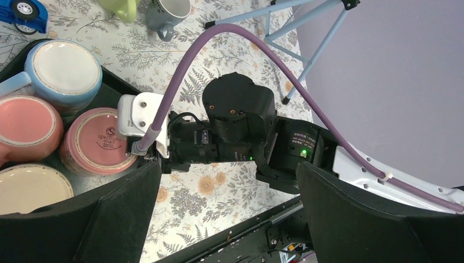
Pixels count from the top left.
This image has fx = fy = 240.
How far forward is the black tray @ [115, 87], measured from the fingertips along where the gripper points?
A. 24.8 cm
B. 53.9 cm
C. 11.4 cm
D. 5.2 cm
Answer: A
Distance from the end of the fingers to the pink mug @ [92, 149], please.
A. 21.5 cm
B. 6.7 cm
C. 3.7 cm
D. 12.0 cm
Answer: A
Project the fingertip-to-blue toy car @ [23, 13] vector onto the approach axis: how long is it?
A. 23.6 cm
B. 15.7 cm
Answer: A
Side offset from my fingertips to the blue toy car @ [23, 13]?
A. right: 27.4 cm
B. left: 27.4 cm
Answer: B
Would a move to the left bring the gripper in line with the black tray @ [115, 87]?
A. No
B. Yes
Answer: B
